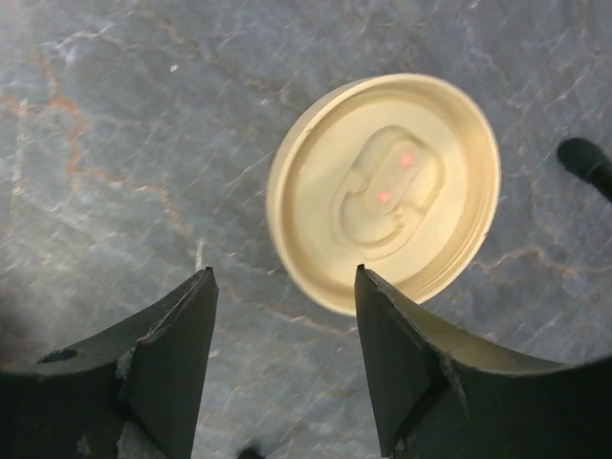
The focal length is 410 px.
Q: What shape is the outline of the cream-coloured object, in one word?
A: Round
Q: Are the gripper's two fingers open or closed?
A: open, with a gap
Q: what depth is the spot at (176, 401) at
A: 0.10m
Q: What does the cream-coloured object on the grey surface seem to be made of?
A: It seems to be made of plastic.
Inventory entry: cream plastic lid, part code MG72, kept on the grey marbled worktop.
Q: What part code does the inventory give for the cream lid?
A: The inventory gives the part code MG72 for the cream lid.
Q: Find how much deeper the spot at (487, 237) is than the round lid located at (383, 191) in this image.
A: 0.04m
